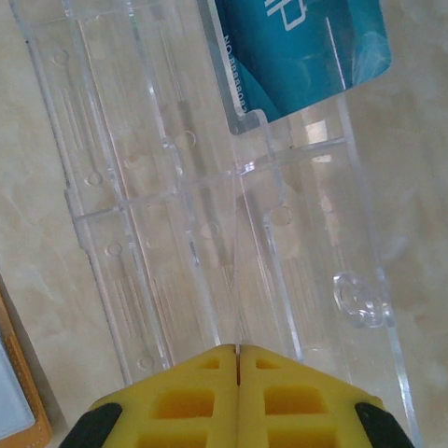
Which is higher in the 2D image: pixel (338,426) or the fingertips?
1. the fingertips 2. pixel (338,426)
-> 1
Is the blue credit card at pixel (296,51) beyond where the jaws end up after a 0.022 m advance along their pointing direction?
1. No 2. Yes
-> 2
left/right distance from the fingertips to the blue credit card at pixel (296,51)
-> 0.016 m to the right
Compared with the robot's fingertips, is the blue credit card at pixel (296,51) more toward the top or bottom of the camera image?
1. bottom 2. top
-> 2
